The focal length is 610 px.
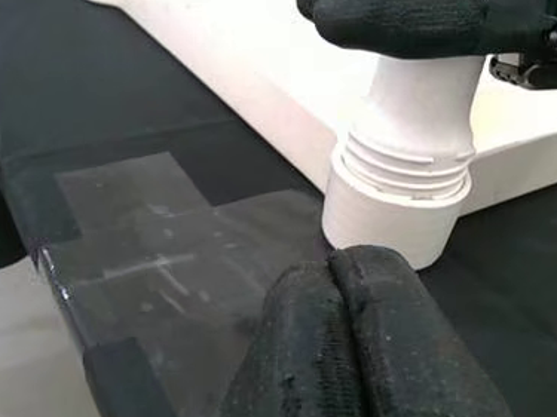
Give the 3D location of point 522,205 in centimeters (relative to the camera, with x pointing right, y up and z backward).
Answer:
(11.8, 0.1, -28.7)

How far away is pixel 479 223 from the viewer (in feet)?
0.89

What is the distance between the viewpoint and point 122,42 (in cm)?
39.6

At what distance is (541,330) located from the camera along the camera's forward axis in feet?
0.72

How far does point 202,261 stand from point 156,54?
0.20 metres

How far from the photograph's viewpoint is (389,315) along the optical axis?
7.2cm

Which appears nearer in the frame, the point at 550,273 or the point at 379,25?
the point at 379,25

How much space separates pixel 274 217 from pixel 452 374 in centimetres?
19.5

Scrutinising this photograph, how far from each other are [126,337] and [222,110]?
0.17 m

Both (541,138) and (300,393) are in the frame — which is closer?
(300,393)

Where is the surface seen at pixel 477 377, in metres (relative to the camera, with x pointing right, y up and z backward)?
(0.022, -0.019, -0.066)

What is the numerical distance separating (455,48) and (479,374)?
5.07 inches

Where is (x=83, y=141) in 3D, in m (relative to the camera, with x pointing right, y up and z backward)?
(-0.093, 0.032, -0.291)

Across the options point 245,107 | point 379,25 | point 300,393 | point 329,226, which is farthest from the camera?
point 245,107

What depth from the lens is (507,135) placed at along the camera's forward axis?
26.6 cm

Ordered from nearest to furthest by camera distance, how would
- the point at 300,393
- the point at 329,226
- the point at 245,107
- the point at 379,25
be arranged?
the point at 300,393 → the point at 379,25 → the point at 329,226 → the point at 245,107

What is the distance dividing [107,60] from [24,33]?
0.214 ft

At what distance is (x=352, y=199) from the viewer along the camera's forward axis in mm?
221

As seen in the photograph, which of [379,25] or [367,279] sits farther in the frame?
[379,25]

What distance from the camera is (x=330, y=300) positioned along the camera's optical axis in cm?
7.8

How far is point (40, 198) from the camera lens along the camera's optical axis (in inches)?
10.02

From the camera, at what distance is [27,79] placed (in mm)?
337

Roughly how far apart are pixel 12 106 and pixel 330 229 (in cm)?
18.5
